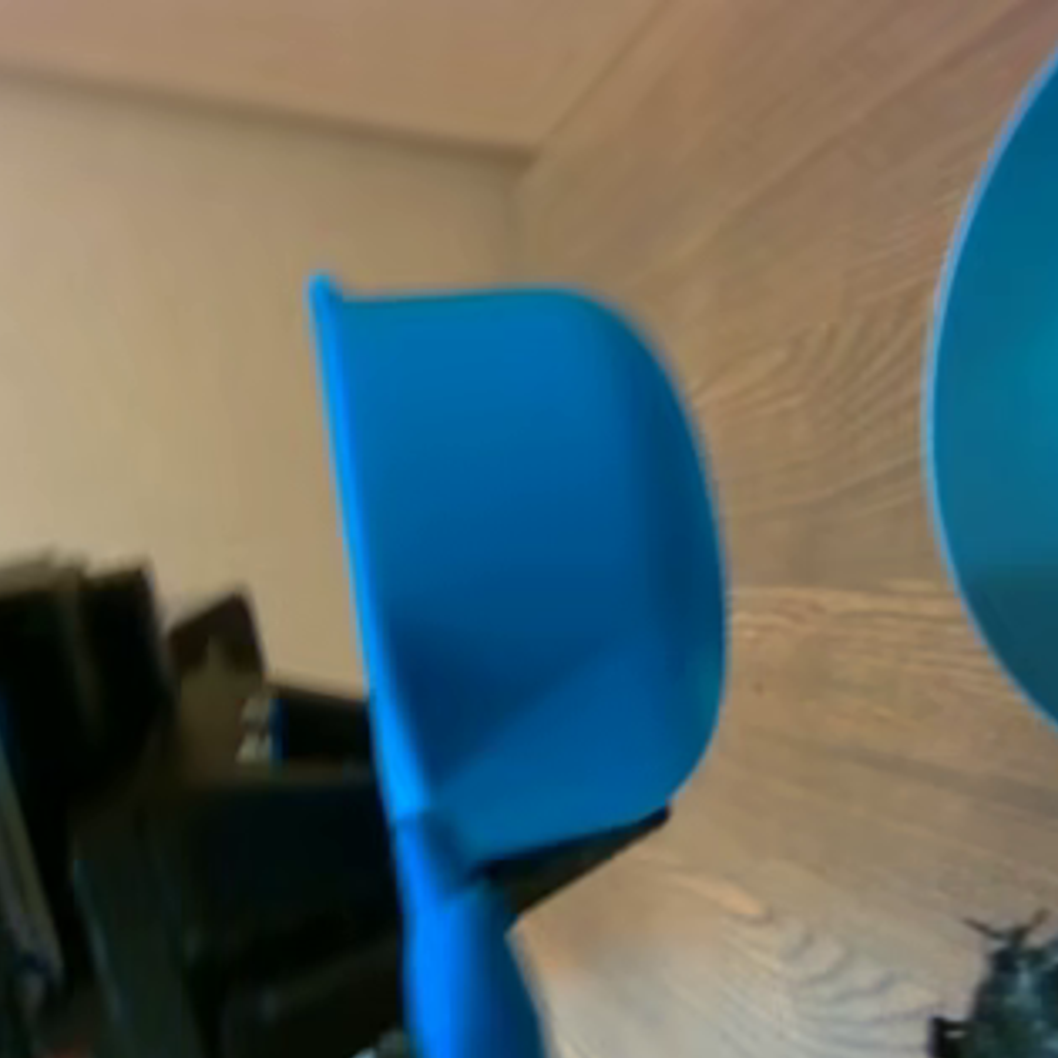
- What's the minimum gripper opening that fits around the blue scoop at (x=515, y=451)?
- roughly 1.7in
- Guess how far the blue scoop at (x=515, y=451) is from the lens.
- I'd say 5.0in.
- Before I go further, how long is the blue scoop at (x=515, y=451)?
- Approximately 2.8in.
